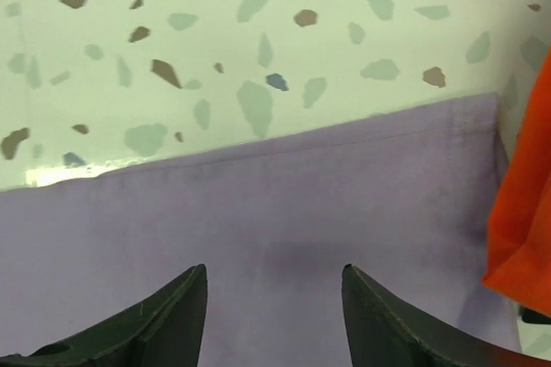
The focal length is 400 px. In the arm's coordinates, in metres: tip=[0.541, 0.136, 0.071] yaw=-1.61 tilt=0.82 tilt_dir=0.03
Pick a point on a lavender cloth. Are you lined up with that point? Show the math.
Lavender cloth: at (387, 195)
Going straight down, the gripper lands at: (282, 258)
Offset right in the picture: about 0.052 m
Offset up in the picture: about 0.031 m
Picture right, in the arm's axes = (cos(yaw), sin(yaw)) = (cos(-1.61), sin(-1.61)) = (-0.039, -0.999)
Picture up, in the arm's axes = (-sin(yaw), cos(yaw)) = (0.999, -0.039)
Move = offset right * picture right + offset up * picture up = 0.052 * (-0.039, -0.999) + 0.031 * (0.999, -0.039) = (0.029, -0.053) m
Target = tip + move = (0.541, 0.136) + (0.029, -0.053) = (0.570, 0.083) m
Length of the move = sqrt(0.029^2 + (-0.053)^2) = 0.060 m
Lined up (within 0.02 m)? 0.060 >= 0.02, so no
